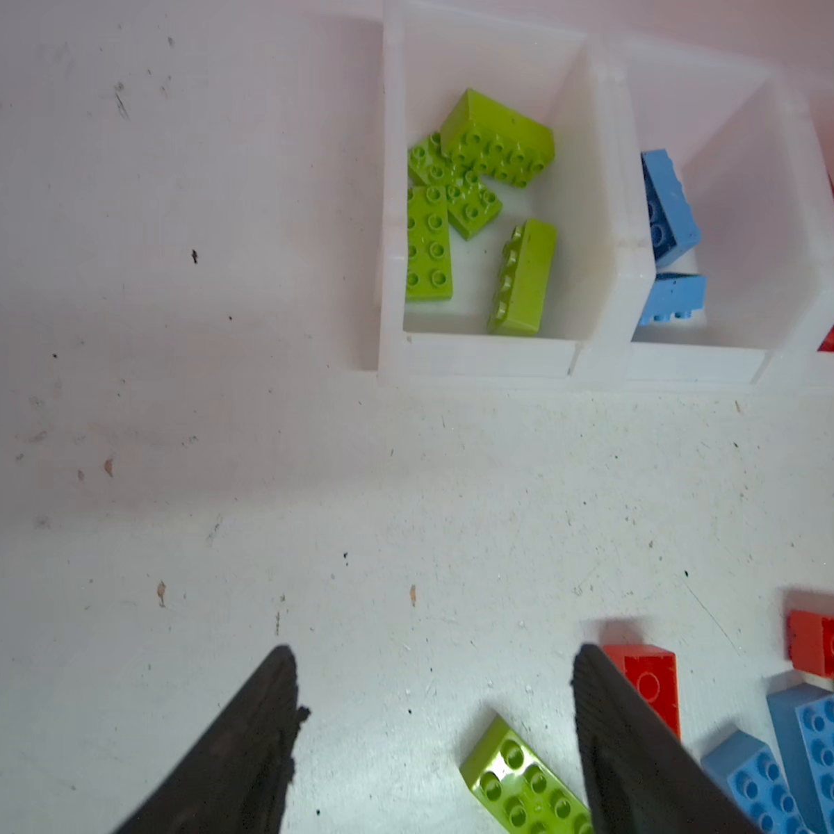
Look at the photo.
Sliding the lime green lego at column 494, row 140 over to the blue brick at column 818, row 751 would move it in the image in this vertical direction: down.
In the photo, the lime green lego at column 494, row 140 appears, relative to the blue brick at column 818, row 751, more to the left.
